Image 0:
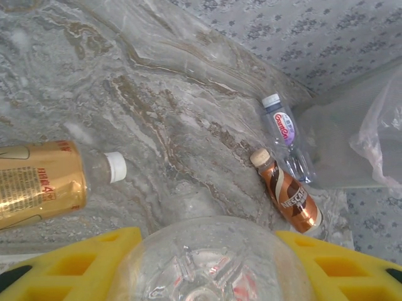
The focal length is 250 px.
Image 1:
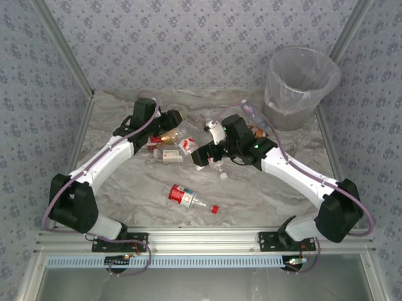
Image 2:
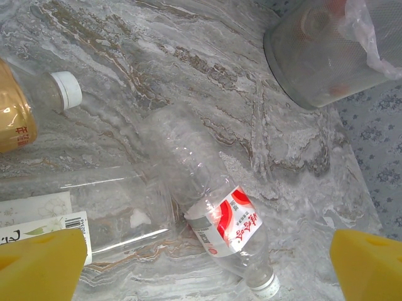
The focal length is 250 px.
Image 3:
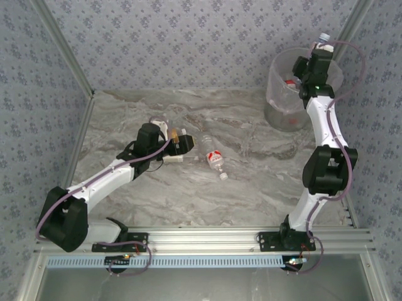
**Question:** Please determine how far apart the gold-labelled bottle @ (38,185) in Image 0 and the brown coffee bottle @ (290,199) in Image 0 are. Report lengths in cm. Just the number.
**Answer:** 35.9

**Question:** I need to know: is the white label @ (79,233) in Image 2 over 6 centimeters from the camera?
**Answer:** yes

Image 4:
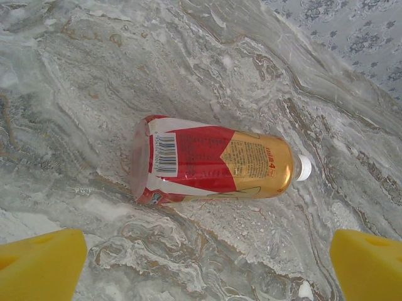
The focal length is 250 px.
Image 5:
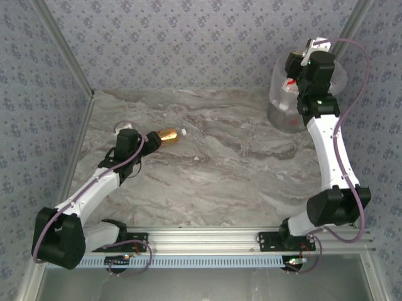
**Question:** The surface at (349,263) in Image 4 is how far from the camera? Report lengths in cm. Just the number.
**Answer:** 8.2

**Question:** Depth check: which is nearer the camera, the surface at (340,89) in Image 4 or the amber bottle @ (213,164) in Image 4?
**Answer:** amber bottle @ (213,164) in Image 4

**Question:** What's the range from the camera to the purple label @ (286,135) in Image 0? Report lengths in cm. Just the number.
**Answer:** 45.4

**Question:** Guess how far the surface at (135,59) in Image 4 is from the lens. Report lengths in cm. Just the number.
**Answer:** 26.6

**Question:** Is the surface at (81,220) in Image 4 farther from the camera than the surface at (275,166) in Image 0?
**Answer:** no

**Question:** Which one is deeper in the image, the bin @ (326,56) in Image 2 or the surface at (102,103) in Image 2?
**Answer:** bin @ (326,56) in Image 2

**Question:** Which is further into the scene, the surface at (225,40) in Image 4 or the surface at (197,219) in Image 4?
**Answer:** surface at (225,40) in Image 4

